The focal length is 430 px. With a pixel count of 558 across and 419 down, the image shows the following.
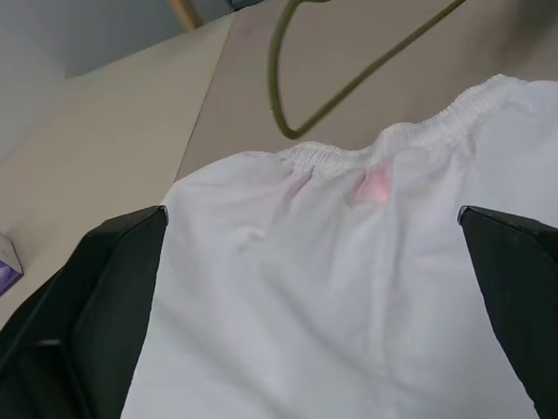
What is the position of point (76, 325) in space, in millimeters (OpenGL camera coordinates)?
(-30, -17, -62)

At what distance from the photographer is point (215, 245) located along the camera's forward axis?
0.314 m

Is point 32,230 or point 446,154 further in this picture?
point 32,230

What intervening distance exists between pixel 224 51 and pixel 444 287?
518 millimetres

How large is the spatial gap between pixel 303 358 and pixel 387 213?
10.2cm

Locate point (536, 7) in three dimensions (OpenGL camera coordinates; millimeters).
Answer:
(245, 193, -398)

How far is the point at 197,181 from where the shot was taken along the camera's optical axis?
13.58 inches

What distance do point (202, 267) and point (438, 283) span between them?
0.519 feet

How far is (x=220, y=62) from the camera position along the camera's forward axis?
1.998ft

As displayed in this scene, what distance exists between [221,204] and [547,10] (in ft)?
1.146

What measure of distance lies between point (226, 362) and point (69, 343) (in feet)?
0.660

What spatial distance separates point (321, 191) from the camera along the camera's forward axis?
0.310 m

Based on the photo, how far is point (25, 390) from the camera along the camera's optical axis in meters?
0.058

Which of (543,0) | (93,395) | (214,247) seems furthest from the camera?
(543,0)

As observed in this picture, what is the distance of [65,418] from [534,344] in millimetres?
79

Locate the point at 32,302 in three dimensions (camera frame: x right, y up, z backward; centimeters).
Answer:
(-3.8, -1.4, -6.5)

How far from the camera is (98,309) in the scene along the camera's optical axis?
0.220 feet

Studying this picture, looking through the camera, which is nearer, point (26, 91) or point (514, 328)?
point (514, 328)

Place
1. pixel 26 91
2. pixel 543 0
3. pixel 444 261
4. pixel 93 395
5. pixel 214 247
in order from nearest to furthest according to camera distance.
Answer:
pixel 93 395
pixel 444 261
pixel 214 247
pixel 543 0
pixel 26 91

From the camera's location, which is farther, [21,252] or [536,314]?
[21,252]

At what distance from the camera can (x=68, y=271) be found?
7.0 cm

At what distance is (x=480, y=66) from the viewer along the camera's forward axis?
371 millimetres

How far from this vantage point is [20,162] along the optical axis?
0.665 meters
